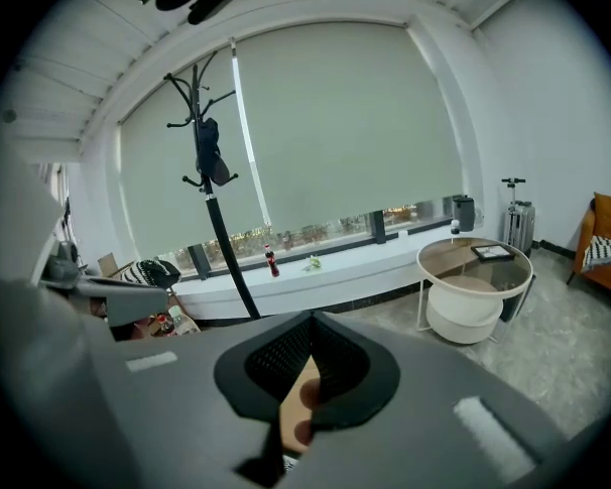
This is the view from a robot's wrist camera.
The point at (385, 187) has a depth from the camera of 38 in.
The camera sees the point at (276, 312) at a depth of 44 in.
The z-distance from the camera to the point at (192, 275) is 54 in.
